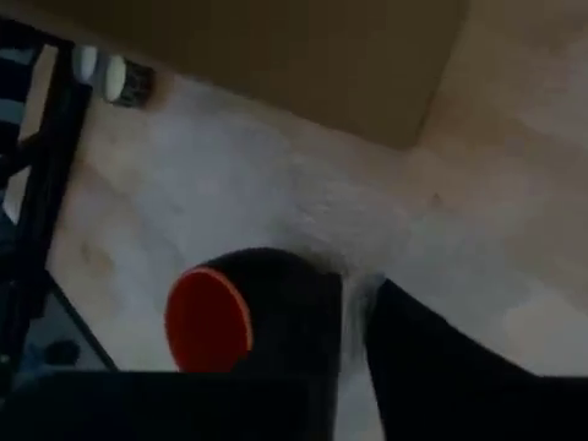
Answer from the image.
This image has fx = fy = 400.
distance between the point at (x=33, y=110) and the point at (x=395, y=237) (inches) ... 24
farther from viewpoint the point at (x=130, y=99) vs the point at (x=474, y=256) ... point at (x=130, y=99)
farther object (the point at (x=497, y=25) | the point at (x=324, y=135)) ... point at (x=324, y=135)
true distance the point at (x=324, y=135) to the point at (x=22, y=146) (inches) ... 18
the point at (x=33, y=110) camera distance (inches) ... 25
